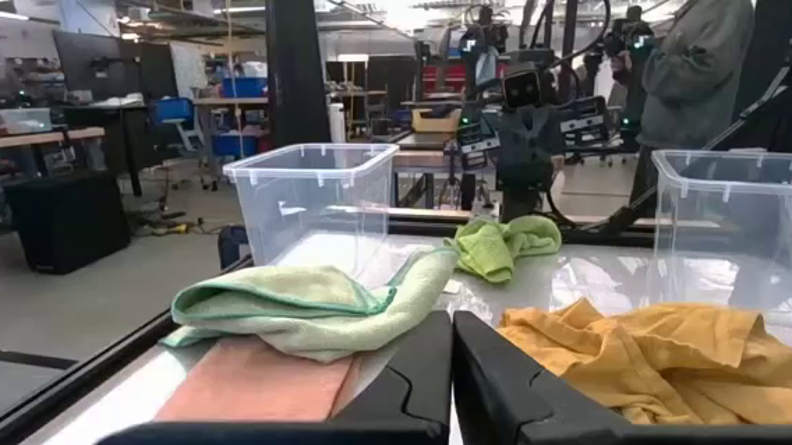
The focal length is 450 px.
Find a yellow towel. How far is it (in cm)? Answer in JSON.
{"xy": [681, 363], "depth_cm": 34.2}
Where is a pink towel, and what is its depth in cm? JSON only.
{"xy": [250, 384], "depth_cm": 37.1}
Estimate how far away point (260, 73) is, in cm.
503.1
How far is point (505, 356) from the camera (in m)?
0.08
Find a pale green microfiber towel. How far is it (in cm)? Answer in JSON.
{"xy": [321, 318], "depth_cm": 43.4}
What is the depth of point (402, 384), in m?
0.07
